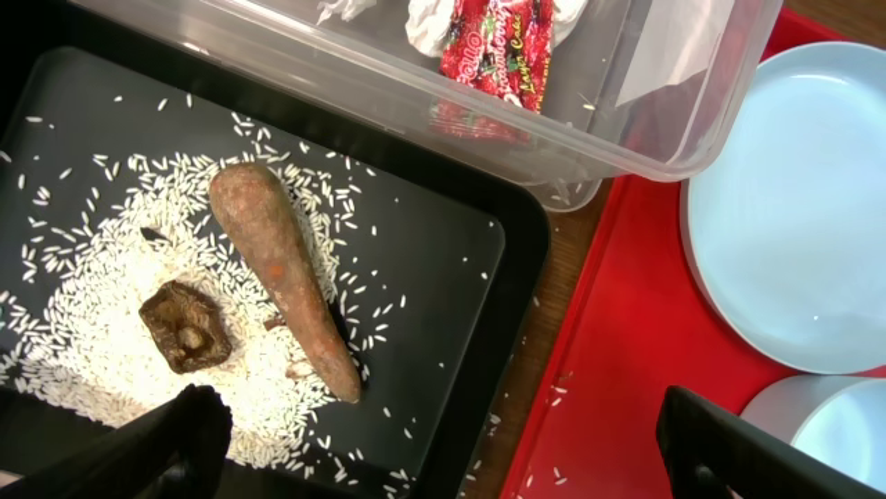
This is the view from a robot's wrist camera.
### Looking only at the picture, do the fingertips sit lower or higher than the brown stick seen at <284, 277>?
lower

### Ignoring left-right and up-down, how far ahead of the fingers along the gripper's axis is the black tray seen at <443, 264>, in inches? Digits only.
5.6

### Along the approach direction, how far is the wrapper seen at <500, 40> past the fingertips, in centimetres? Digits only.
16.8

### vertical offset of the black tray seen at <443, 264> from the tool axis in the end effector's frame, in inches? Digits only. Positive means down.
+1.5

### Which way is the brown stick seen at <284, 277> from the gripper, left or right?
left

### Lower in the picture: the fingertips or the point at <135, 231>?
the fingertips

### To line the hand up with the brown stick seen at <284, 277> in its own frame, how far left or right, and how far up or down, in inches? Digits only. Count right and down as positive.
(-2.8, +1.1)

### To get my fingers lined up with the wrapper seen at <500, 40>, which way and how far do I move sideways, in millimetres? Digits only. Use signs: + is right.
+28

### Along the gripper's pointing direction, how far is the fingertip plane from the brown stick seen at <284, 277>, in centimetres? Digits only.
10.7

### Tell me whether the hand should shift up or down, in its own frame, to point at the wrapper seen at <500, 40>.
up

